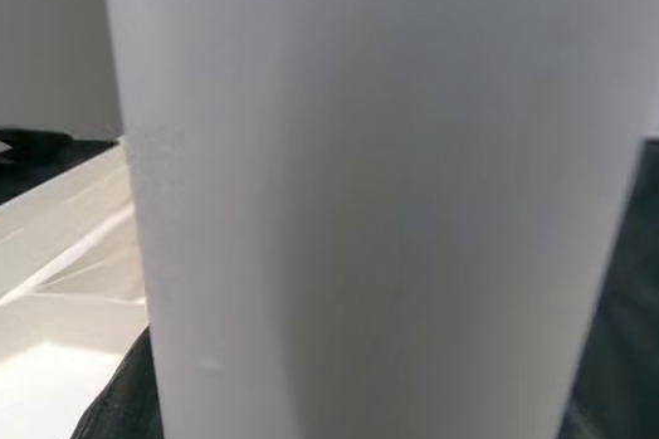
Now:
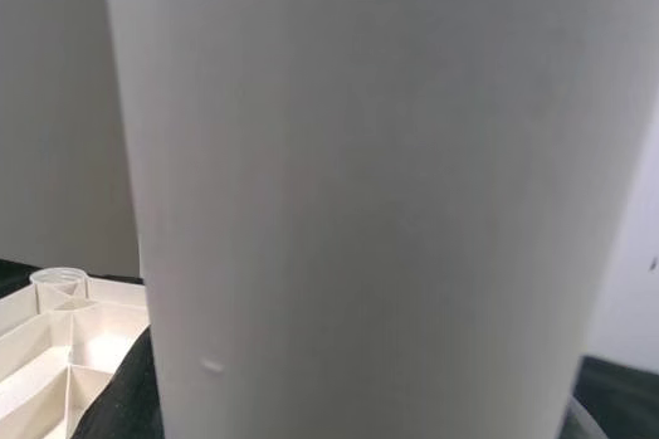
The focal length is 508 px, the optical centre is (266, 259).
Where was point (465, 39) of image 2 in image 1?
out of view
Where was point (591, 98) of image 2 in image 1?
out of view
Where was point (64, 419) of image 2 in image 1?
hidden
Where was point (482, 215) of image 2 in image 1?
out of view
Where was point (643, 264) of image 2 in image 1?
out of view
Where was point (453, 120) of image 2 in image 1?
out of view
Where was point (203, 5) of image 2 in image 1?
out of view
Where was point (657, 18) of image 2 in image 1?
out of view
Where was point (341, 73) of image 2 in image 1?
out of view
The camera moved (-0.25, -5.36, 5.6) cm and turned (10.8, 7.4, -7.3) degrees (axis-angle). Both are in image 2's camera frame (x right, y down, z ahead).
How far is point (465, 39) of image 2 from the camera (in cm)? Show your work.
Same point in image 1: out of view, so can't triangulate
Depth ≈ 4.1 cm
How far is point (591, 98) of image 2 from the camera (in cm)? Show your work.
Same point in image 1: out of view, so can't triangulate
Depth ≈ 4.4 cm
